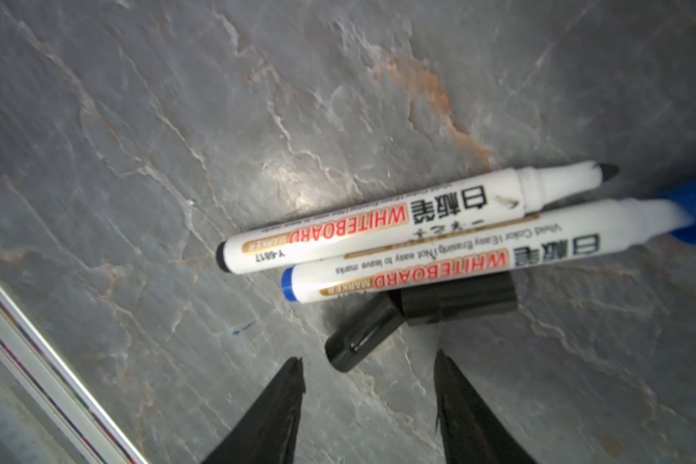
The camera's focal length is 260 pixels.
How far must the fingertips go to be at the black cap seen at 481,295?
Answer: Distance is 4.9 centimetres.
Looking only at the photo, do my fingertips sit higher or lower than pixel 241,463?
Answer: In the photo, the fingertips appear higher than pixel 241,463.
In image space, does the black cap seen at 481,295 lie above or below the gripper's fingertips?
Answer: In the photo, the black cap seen at 481,295 is above the gripper's fingertips.
